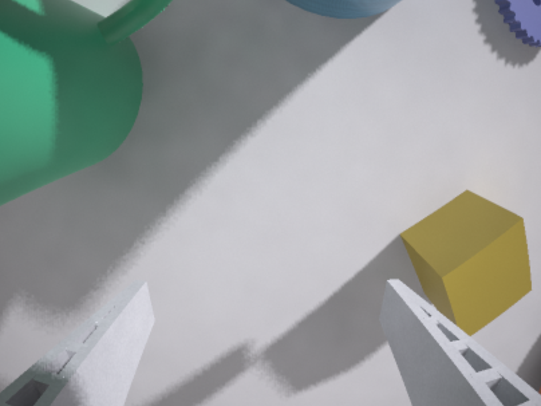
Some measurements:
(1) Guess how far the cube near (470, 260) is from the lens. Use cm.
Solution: ~9.3 centimeters
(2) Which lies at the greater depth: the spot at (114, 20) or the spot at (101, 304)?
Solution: the spot at (101, 304)
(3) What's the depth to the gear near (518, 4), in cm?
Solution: ~9.2 centimeters
